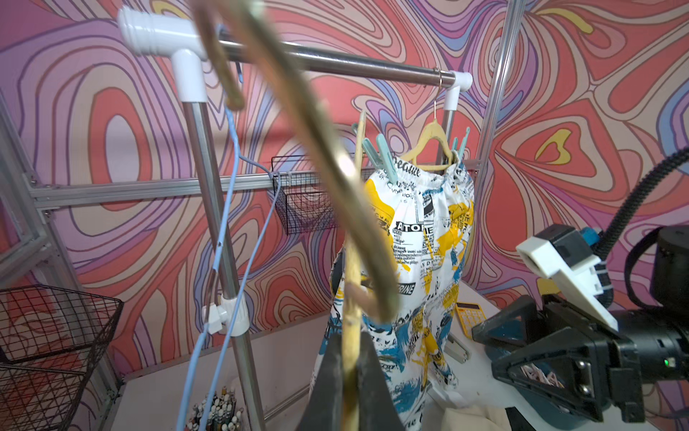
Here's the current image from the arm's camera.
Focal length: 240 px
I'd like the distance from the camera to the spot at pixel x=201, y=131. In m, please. The camera is 0.22 metres from the spot at pixel x=201, y=131.
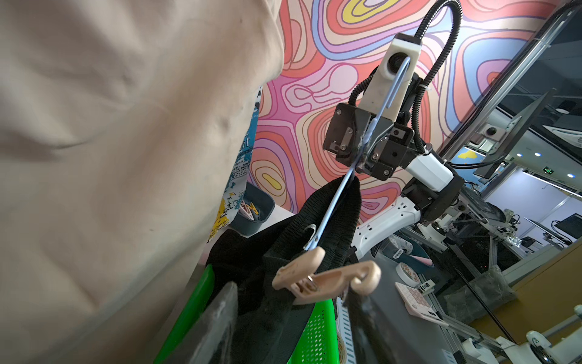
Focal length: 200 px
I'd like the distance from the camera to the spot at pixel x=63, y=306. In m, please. The camera is 0.11 metres from the spot at pixel x=63, y=306.
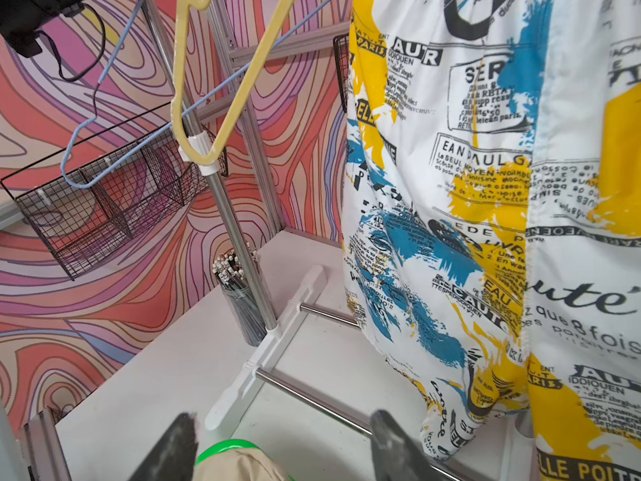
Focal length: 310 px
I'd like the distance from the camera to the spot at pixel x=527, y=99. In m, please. The camera is 0.19 metres from the spot at pixel x=527, y=99.
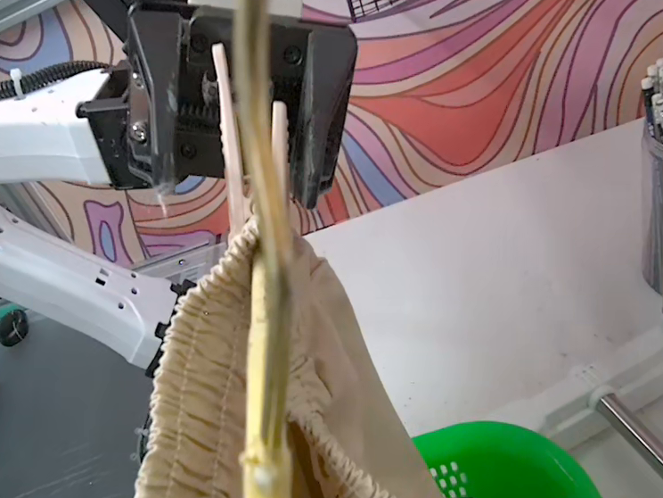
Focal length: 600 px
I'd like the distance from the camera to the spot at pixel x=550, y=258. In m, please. The camera is 0.64 metres from the spot at pixel x=550, y=258.
